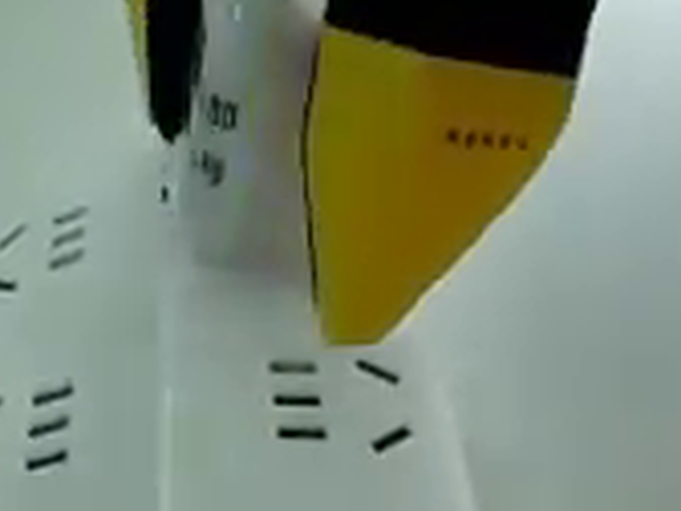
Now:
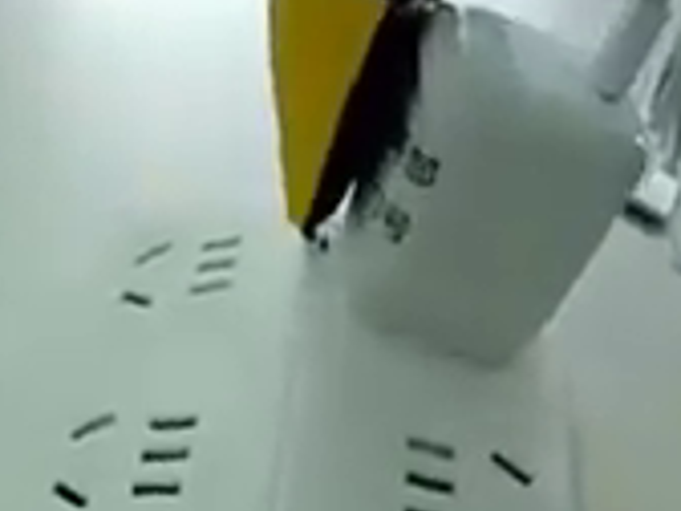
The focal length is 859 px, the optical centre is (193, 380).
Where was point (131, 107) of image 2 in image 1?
hidden
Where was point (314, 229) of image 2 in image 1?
moved
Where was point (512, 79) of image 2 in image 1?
moved
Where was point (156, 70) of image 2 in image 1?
out of view
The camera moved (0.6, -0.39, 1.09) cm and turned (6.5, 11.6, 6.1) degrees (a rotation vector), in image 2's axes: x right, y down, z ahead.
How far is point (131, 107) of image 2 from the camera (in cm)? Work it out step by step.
Match in image 1: hidden, so can't triangulate
Depth by eye ≈ 27.1 cm
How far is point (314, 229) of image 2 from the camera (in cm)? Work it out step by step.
Match in image 1: it moved, so can't triangulate
Depth by eye ≈ 15.5 cm
